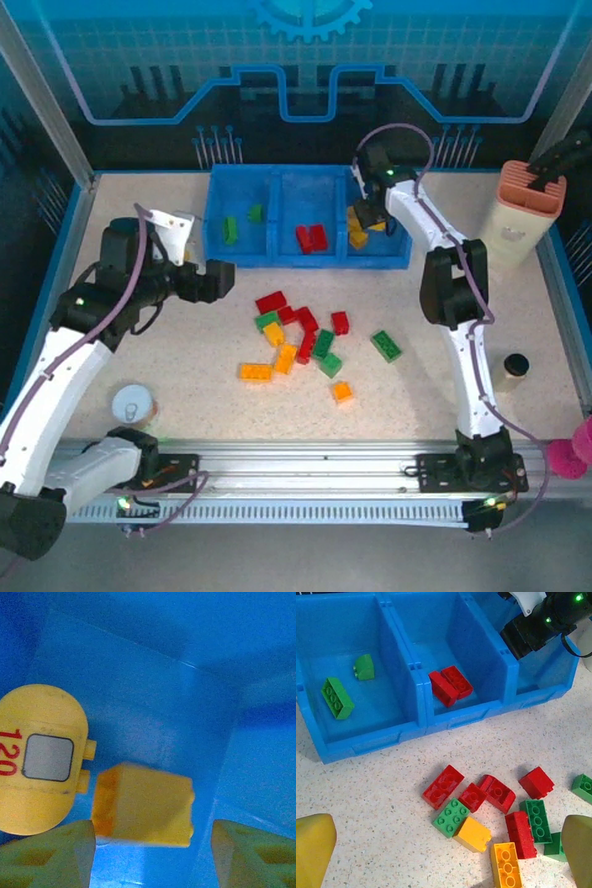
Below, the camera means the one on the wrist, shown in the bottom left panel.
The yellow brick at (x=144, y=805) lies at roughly 10 cm from the camera.
